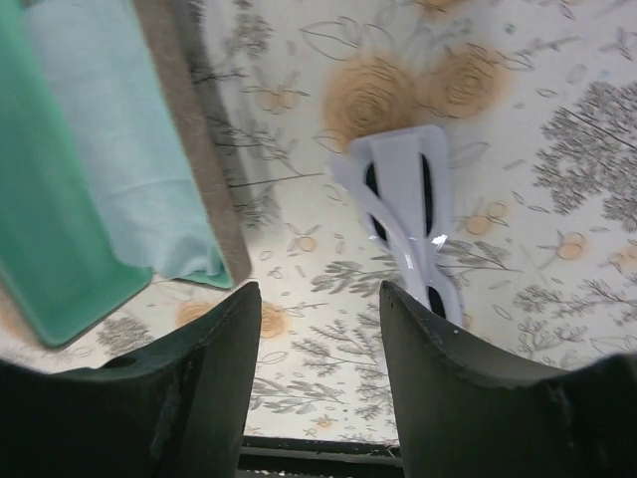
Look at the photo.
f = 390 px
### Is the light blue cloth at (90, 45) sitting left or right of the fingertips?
left

